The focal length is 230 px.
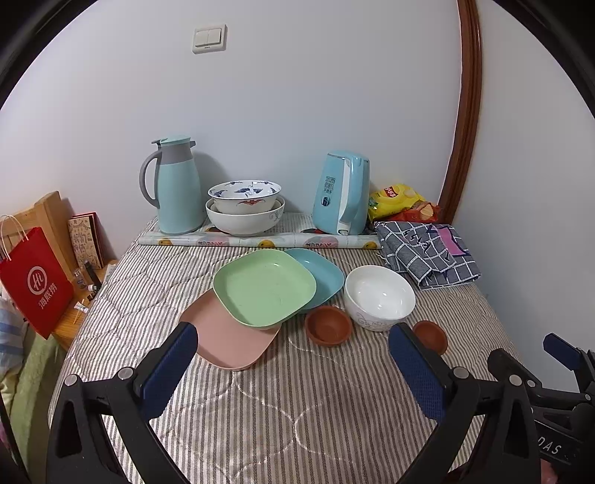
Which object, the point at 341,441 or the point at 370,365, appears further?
the point at 370,365

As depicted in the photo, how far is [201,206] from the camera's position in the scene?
1.842 ft

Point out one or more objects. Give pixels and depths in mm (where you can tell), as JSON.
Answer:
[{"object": "pink plate", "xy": [227, 339], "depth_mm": 315}, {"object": "green plate", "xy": [265, 289], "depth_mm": 366}, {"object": "blue plate", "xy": [320, 274]}]

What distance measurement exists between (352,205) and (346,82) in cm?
36.9

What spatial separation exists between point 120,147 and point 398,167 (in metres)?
0.870

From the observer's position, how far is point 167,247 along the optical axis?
48.8 centimetres

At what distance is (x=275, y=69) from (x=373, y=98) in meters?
0.284

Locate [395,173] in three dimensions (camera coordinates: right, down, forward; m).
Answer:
(0.321, -0.270, 0.638)

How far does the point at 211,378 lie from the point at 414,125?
2.630 ft

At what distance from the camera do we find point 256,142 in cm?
55.6

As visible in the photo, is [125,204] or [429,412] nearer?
[429,412]

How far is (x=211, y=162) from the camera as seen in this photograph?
57.1 centimetres

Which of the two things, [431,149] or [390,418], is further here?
[431,149]

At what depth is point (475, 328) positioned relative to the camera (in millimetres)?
350

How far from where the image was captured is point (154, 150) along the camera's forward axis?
1.707 ft

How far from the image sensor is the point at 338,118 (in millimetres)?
536

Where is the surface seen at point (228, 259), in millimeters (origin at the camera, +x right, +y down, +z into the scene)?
(-139, 0, 471)

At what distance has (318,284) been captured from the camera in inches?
16.72
